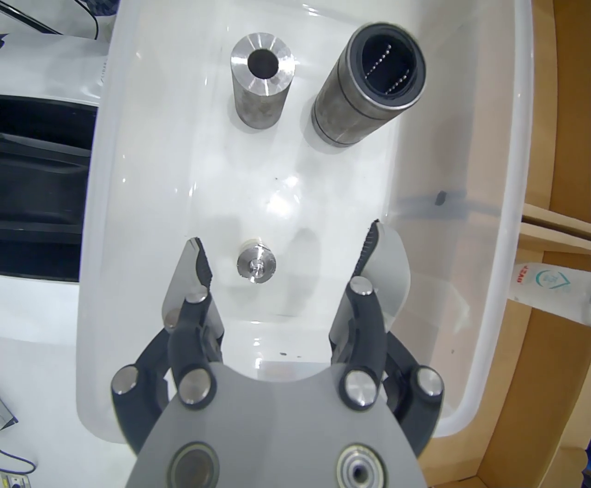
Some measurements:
camera range to the spot at <195, 182>:
17 centimetres
the spot at <318, 389> camera range:
6 centimetres
farther item, the spot at <67, 348> vs the spot at <255, 172>:
the spot at <67, 348>
the spot at <309, 173> range from camera:
19 centimetres
